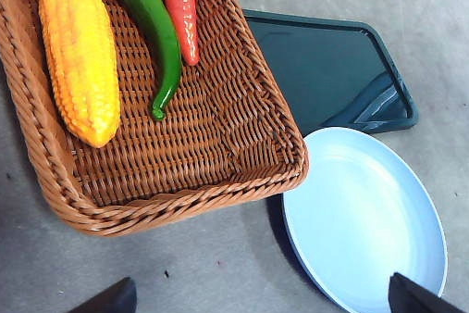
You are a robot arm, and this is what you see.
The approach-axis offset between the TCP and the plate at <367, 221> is 28.9 cm.
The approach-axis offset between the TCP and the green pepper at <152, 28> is 27.7 cm.
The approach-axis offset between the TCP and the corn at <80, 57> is 18.9 cm.
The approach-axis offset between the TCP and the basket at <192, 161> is 22.9 cm.
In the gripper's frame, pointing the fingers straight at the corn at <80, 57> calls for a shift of 12.4 cm left and 5.2 cm up.
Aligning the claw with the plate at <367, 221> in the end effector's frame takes 10.6 cm right and 11.6 cm down.
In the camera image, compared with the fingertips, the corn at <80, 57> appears higher.
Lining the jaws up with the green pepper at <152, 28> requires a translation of 9.6 cm left and 7.1 cm up.
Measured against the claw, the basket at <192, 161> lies left.
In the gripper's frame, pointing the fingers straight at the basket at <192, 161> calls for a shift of 6.0 cm left and 3.3 cm down.
